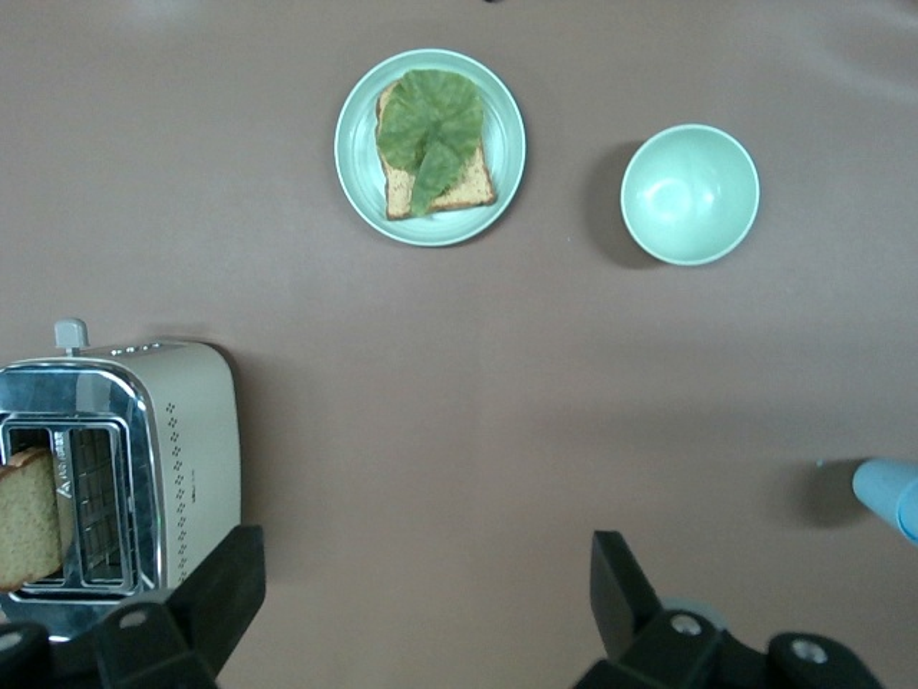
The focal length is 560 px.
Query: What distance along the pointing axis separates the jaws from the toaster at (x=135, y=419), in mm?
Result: 294mm
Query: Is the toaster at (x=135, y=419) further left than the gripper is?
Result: yes
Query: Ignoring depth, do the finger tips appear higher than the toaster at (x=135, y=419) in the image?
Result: no
